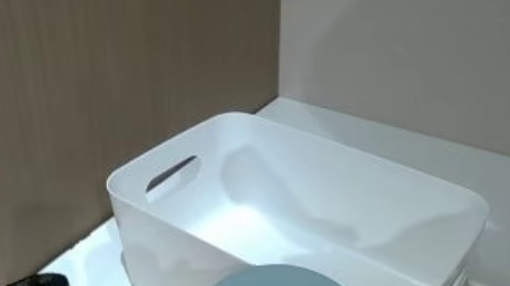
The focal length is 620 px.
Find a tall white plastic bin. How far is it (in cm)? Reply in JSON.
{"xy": [244, 190], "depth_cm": 70.2}
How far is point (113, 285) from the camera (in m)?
0.60
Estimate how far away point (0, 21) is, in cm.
51.0
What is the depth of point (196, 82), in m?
0.78
